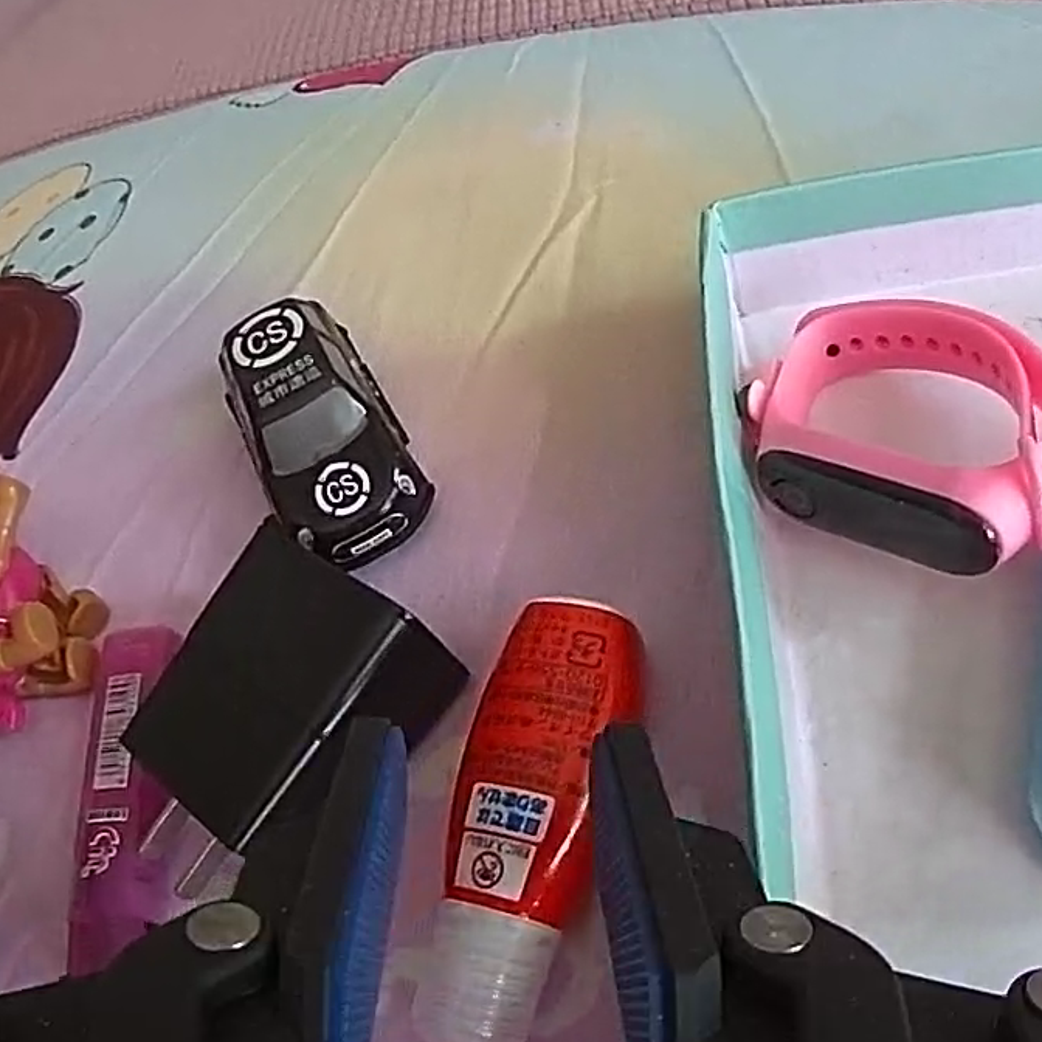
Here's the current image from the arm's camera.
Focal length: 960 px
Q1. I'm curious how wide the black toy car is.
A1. 0.030 m

